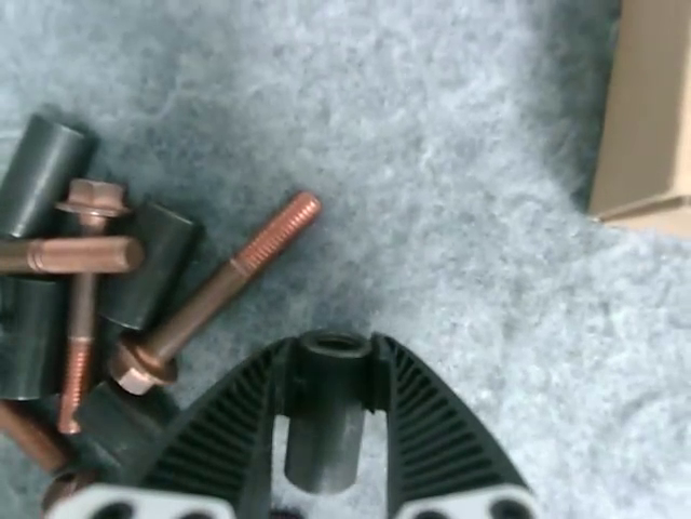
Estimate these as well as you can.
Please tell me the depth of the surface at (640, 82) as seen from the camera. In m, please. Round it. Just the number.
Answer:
0.12
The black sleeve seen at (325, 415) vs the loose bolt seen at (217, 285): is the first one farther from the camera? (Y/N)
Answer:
N
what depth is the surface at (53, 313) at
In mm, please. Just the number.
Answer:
135
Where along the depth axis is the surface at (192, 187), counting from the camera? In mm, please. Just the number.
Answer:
142
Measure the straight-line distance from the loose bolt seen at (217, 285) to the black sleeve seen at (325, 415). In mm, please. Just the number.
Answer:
48
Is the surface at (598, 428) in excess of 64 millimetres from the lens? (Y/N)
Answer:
Y
